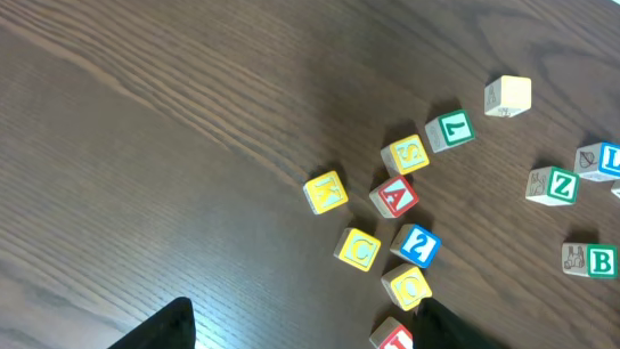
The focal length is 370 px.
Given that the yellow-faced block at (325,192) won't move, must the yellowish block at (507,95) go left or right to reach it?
left

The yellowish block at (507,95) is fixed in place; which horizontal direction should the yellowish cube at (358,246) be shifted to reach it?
right

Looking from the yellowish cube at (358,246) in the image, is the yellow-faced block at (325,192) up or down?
up

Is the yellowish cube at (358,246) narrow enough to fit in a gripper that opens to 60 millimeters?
yes

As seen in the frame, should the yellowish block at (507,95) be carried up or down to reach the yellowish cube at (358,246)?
down

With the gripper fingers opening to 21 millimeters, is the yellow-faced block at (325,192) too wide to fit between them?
yes

